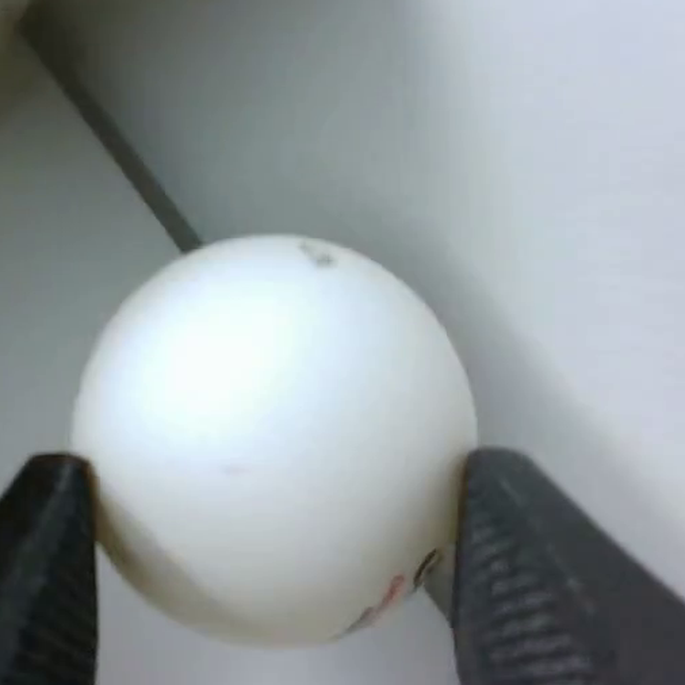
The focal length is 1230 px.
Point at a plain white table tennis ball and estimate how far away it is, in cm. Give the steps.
Location: (271, 433)
Edges: (226, 637), (317, 242)
Span in pixels = sqrt((317 - 226)**2 + (637 - 242)**2) = 405 px
Real span ~ 3.8 cm
Distance = focal length * real span / span in pixels = 1230 * 3.8 / 405 = 11.5 cm
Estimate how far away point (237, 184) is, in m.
0.208
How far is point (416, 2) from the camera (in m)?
0.157
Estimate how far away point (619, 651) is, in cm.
8.1
